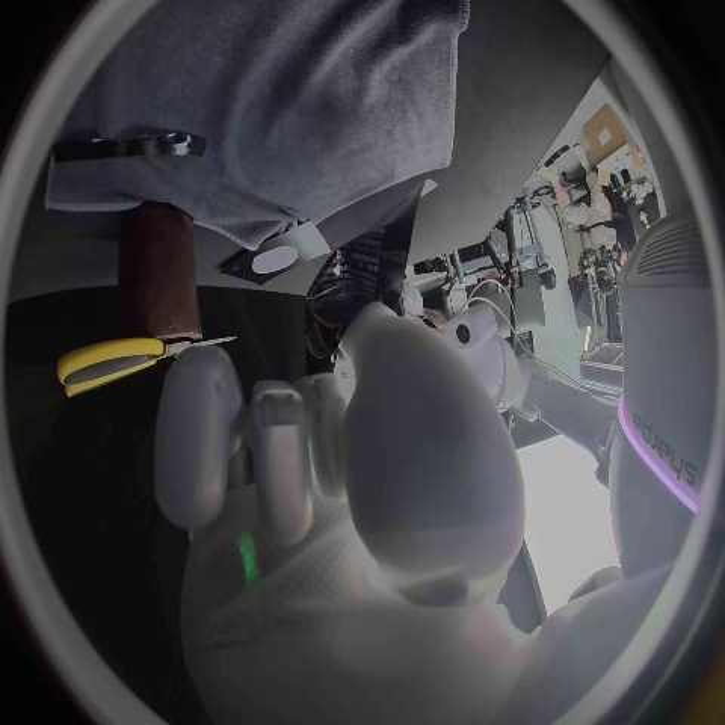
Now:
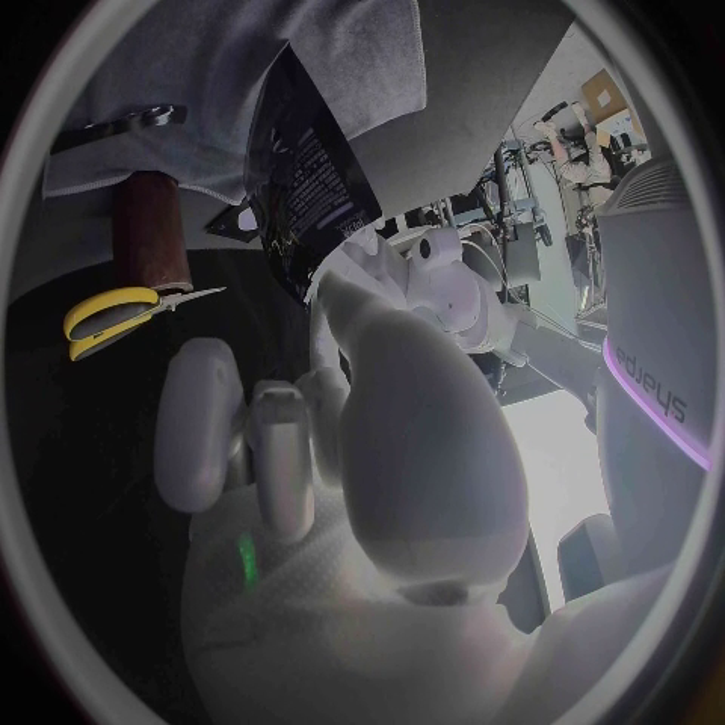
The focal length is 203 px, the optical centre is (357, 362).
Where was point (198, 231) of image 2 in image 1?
[211, 269]
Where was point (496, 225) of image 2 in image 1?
[504, 275]
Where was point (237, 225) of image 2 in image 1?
[252, 268]
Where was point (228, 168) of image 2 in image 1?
[247, 211]
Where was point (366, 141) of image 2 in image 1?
[387, 196]
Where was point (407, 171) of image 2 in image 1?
[423, 225]
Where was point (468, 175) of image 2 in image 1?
[481, 228]
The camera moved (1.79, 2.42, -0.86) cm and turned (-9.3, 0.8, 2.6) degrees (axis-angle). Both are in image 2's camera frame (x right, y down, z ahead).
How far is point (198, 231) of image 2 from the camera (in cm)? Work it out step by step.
In image 1: (211, 269)
Lens distortion: too large to triangulate
Depth by eye ≈ 25.4 cm
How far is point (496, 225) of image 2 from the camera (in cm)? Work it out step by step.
In image 1: (504, 275)
Lens distortion: too large to triangulate
Depth by eye ≈ 62.4 cm
